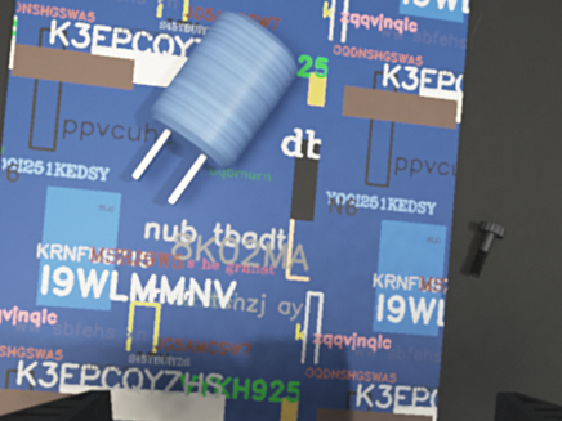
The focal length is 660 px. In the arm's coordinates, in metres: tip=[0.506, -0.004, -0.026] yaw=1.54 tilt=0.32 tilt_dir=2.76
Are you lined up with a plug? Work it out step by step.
Plug: at (222, 94)
Going straight down, the gripper lands at: (283, 379)
Gap right in the picture ≈ -0.021 m
Gap up in the picture ≈ 0.085 m
Picture right, in the arm's axes = (cos(yaw), sin(yaw)) = (cos(1.54), sin(1.54)) = (0.031, 1.000)
Picture up, in the arm's axes = (-sin(yaw), cos(yaw)) = (-1.000, 0.031)
Move = gap right * picture right + gap up * picture up = -0.021 * (0.031, 1.000) + 0.085 * (-1.000, 0.031) = (-0.086, -0.018) m
New position = tip + move = (0.506, -0.004) + (-0.086, -0.018) = (0.420, -0.022) m
Length of the move = sqrt((-0.086)^2 + (-0.018)^2) = 0.088 m
Lined up (within 0.02 m)? 0.088 >= 0.02, so no
